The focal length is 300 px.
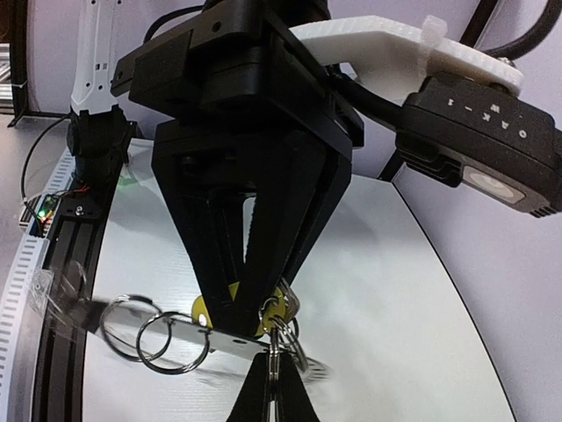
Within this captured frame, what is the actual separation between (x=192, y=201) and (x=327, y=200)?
5.0 centimetres

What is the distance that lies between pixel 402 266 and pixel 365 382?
28.5 centimetres

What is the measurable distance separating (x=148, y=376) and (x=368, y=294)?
37.0cm

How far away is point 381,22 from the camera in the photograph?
6.7cm

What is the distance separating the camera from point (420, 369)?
1.319ft

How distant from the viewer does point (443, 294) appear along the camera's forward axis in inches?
21.88

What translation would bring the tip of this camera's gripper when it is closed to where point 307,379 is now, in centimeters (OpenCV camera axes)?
(4.4, 16.3, 25.0)

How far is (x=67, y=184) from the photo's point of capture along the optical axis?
1.395ft

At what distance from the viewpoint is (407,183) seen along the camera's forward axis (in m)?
0.82

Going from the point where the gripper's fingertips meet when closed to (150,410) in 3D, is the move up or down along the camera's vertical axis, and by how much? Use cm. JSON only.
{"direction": "down", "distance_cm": 16.1}

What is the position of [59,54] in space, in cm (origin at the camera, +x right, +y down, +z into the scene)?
(-44.4, -32.6, 45.4)

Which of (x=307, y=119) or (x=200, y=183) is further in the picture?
(x=200, y=183)

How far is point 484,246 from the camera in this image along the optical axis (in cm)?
56.7

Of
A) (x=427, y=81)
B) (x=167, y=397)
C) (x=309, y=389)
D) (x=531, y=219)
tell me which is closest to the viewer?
(x=427, y=81)

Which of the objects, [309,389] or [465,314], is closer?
[309,389]

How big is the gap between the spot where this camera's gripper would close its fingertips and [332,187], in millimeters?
65

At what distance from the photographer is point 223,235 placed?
12.1cm

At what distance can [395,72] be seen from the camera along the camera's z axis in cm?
8.4

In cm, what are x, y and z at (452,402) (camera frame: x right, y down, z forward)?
(29.6, 31.4, 36.5)

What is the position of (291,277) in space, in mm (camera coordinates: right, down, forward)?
(7, 24, 110)

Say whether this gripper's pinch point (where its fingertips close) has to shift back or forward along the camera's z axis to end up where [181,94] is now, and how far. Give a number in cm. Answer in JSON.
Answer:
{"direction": "back", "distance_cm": 1.7}

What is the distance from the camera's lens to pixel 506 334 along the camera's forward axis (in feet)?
1.55

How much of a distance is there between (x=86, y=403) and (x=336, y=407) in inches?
11.75

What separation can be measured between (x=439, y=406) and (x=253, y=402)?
0.47 m

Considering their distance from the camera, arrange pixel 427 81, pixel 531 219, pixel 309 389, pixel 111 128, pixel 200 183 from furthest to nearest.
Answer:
pixel 531 219
pixel 111 128
pixel 309 389
pixel 200 183
pixel 427 81

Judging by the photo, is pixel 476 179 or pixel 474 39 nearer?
pixel 476 179

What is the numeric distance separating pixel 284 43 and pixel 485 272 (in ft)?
2.30
